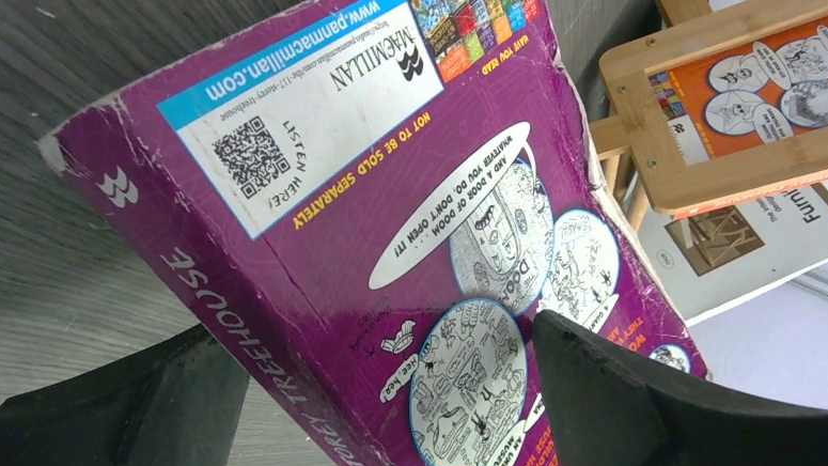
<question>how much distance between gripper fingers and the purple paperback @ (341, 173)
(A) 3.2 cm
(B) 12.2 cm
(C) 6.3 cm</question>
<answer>C</answer>
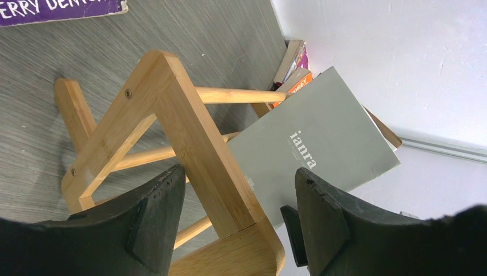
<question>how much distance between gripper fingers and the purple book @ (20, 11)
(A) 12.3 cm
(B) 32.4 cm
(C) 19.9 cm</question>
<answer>C</answer>
